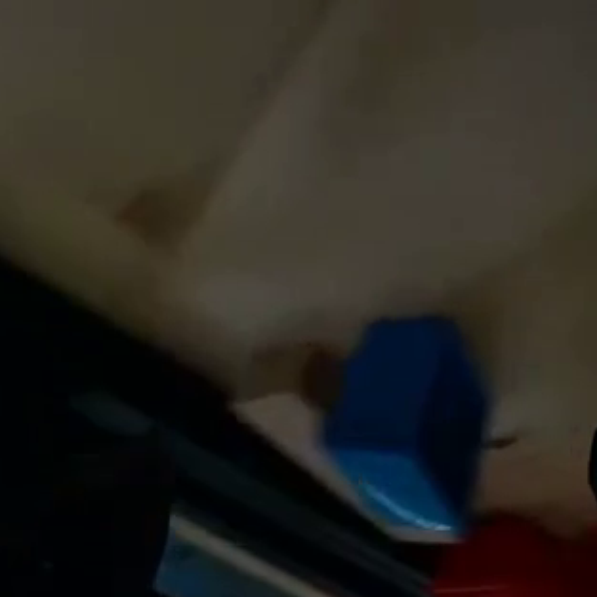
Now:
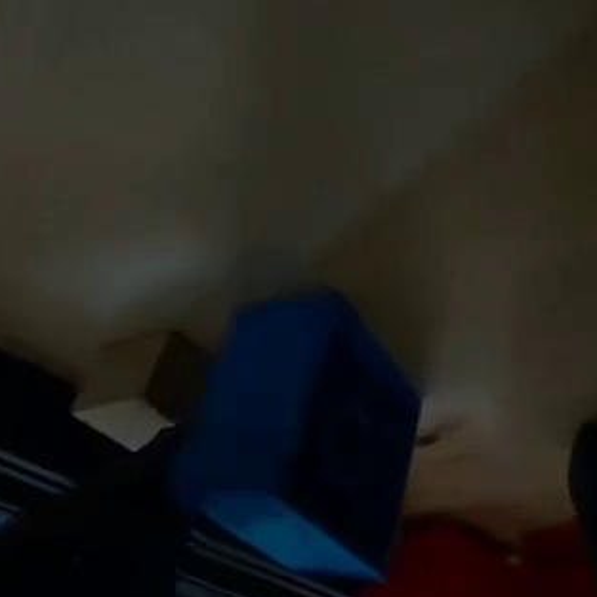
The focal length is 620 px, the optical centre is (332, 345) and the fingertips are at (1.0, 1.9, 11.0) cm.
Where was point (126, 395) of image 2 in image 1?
[283, 391]
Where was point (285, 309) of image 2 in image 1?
[410, 334]
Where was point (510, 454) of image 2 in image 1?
[569, 459]
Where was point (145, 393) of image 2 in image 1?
[299, 390]
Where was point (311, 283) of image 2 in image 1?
[431, 317]
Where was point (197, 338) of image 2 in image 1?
[332, 352]
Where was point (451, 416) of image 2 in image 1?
[523, 426]
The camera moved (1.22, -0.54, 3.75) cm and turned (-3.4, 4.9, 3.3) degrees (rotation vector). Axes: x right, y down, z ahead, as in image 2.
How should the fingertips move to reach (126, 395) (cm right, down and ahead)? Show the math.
Match in image 1: (283, 391)
Lens distortion: small
With the camera's turn undone = (283, 391) rotated by (3.4, -4.9, -3.3) degrees = (231, 359)
Disparity in x = 231 - 126 = 105 px
Pixels from centre = 231 - 332 = -101 px
Depth = (focal length · move right - pixels from centre · move ahead) / disparity = (620 · 1.22 - (-101) · 3.75) / 105 = (756.4 - (-378.75)) / 105 = 1135.15 / 105 = 10.8 cm
Right of the camera = (x - centre x) · depth / focal length = (126 - 332) · 10.8 / 620 = -3.6 cm
Down from the camera = (y - centre y) · depth / focal length = (395 - 345) · 10.8 / 620 = 0.9 cm
From the fingertips = (right, down, depth) - fingertips = (-3.6, 0.9, 10.8) - (1.0, 1.9, 11.0) = (-4.6, -1.0, -0.2) cm
Would closing now pinch that exact spot? maybe
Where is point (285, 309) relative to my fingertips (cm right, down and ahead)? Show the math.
Match in image 1: (410, 334)
Lens distortion: small
With the camera's turn undone = (410, 334) rotated by (3.4, -4.9, -3.3) degrees = (355, 294)
Disparity in x = 355 - 285 = 70 px
Pixels from centre = 355 - 332 = 23 px
Depth = (focal length · move right - pixels from centre · move ahead) / disparity = (620 · 1.22 - 23 · 3.75) / 70 = (756.4 - 86.25) / 70 = 670.15 / 70 = 9.6 cm
Right of the camera = (x - centre x) · depth / focal length = (285 - 332) · 9.6 / 620 = -0.7 cm
Down from the camera = (y - centre y) · depth / focal length = (309 - 345) · 9.6 / 620 = -0.6 cm
From the fingertips = (right, down, depth) - fingertips = (-0.7, -0.6, 9.6) - (1.0, 1.9, 11.0) = (-1.7, -2.5, -1.4) cm
Would closing now pinch that exact spot? no
